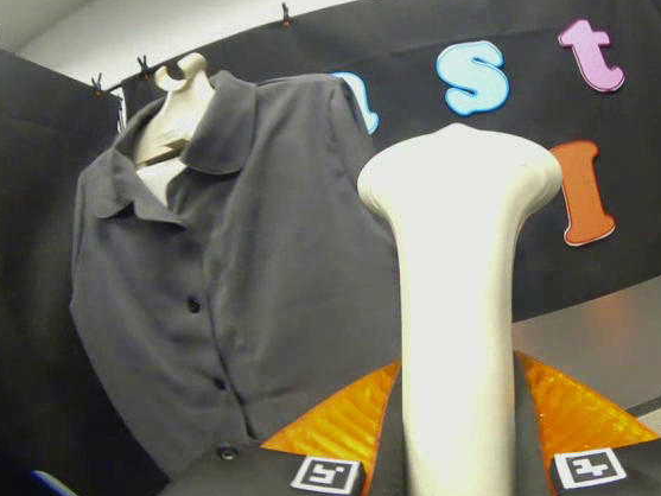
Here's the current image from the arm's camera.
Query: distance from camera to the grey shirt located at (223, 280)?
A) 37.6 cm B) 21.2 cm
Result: A)
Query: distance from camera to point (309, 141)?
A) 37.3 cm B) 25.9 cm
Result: A)
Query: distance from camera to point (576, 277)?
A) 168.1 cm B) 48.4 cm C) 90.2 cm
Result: C)
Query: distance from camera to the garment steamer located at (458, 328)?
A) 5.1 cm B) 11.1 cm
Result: B)
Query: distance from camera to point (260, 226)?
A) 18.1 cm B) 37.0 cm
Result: B)
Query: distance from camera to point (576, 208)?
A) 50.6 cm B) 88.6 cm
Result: B)
